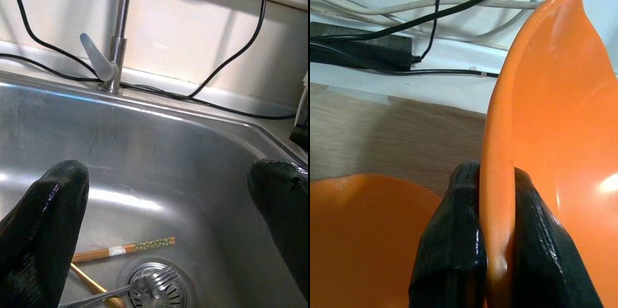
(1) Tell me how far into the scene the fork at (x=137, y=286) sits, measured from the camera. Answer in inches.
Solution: The fork at (x=137, y=286) sits 12.7 inches from the camera.
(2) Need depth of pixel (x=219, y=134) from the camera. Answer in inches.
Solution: Measured from the camera, pixel (x=219, y=134) is 14.5 inches away.
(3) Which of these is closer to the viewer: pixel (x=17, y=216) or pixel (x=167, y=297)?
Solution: The nearer to the camera, of pixel (x=17, y=216) and pixel (x=167, y=297), is pixel (x=17, y=216).
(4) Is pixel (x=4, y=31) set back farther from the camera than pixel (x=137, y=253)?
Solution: Yes
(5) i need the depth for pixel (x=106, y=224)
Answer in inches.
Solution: The camera is separated from pixel (x=106, y=224) by 15.4 inches.
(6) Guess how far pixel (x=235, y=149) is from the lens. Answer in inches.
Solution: The camera sees pixel (x=235, y=149) at a depth of 13.9 inches.
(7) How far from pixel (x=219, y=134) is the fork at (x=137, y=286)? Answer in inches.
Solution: As the crow flies, the fork at (x=137, y=286) to pixel (x=219, y=134) is 9.0 inches.
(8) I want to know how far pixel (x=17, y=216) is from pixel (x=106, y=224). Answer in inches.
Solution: The distance separating pixel (x=17, y=216) and pixel (x=106, y=224) is roughly 13.6 inches.
